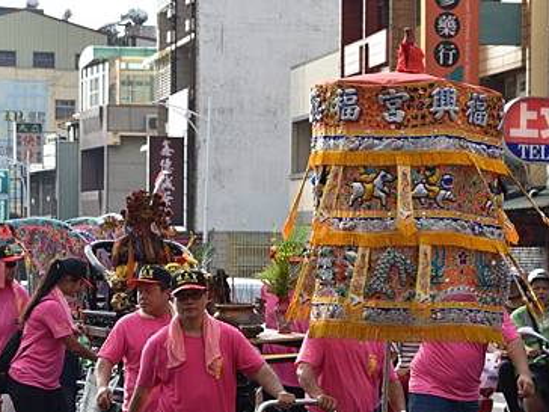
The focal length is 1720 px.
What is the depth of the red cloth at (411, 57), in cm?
875.8
